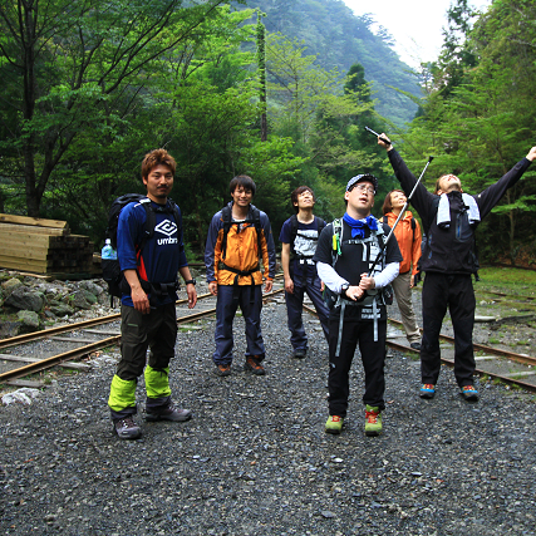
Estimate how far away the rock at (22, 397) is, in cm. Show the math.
Edge pixels: (2, 396), (38, 395)
True span ≈ 33.3 cm
Apparent span = √((38 − 2)² + (396 − 395)²) = 36 px
Focal length ≈ 490 px
Distance = focal length × true span / apparent span = 490 × 33.3 / 36 = 453.2 cm
